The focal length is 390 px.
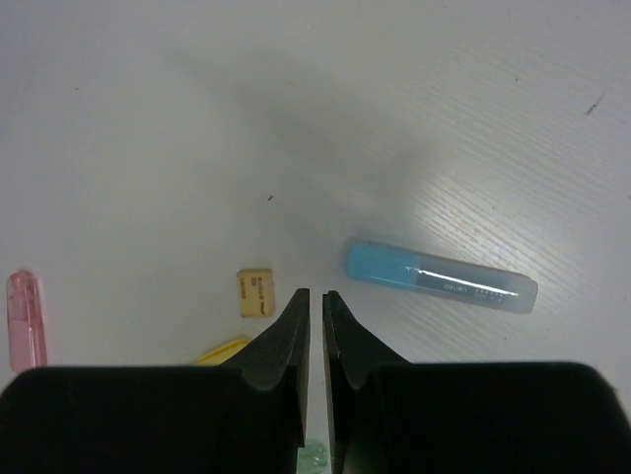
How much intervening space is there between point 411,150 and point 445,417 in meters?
0.227

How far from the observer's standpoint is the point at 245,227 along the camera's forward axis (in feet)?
0.892

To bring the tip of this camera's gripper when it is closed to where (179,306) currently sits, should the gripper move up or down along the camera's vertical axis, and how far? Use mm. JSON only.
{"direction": "down", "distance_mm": 27}

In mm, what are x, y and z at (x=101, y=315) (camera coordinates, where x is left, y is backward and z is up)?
(176, -305, -58)

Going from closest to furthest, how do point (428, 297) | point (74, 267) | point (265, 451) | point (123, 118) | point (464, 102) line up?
point (265, 451), point (464, 102), point (428, 297), point (123, 118), point (74, 267)

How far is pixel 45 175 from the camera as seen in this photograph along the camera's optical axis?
298 millimetres

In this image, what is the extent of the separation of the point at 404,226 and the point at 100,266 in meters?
0.233

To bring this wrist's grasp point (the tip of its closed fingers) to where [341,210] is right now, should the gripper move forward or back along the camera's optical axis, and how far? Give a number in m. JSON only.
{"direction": "forward", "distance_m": 0.109}

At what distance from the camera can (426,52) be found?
0.235 metres

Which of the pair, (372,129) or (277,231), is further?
(277,231)

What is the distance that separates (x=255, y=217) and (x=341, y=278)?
7.3 cm

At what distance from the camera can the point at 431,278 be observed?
241mm

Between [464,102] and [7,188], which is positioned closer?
[464,102]

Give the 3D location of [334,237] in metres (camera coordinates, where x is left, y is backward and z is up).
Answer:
(-0.008, -0.261, 0.003)

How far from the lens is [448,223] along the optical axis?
0.246m

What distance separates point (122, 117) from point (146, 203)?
0.211 feet

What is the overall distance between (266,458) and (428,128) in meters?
0.219

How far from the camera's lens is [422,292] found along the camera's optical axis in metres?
0.244

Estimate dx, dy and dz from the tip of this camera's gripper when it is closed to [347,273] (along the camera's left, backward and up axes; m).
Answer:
(-0.019, -0.098, 0.002)

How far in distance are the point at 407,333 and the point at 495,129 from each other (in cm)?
14.0

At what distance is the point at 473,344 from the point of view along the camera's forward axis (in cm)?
25.3

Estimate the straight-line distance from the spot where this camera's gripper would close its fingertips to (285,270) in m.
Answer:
0.124

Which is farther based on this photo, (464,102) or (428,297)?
(428,297)

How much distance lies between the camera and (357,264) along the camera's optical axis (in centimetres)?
24.5

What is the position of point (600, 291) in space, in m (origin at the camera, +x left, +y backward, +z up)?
(-0.170, -0.234, -0.030)

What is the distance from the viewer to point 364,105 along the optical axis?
0.246 metres

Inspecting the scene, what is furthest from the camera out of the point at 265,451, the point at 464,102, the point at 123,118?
the point at 123,118
